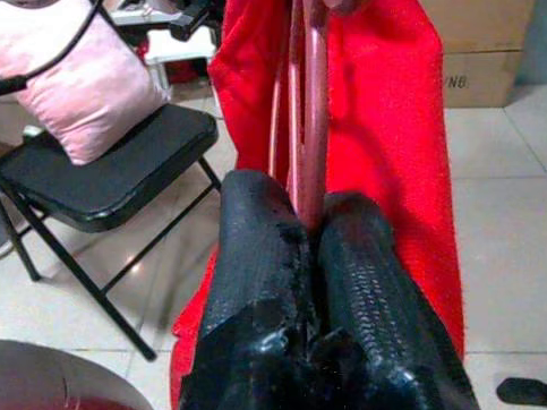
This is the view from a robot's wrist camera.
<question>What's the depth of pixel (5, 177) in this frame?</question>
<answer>92.6 centimetres</answer>
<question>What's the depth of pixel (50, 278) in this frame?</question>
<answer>120.7 centimetres</answer>
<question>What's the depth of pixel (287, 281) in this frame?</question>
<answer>6.3 centimetres</answer>
